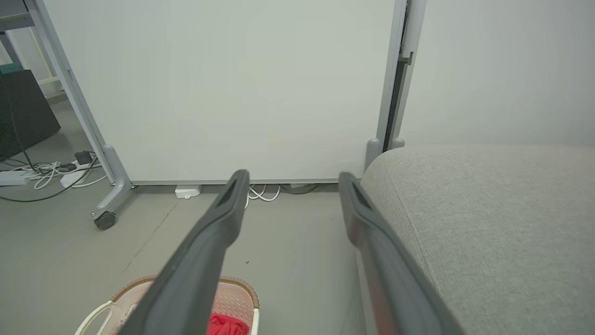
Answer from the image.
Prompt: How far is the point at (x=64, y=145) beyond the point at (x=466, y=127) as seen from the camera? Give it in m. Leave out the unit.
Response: 0.731

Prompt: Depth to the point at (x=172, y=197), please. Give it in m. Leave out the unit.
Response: 0.915

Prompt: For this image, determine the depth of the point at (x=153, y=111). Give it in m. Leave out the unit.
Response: 0.730

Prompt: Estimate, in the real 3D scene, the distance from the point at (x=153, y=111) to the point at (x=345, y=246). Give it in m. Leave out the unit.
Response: 0.744

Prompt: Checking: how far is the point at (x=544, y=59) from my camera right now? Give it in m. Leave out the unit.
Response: 0.578

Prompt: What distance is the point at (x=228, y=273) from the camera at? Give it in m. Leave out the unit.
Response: 0.619

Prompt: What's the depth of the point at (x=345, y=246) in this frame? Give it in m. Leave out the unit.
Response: 0.677

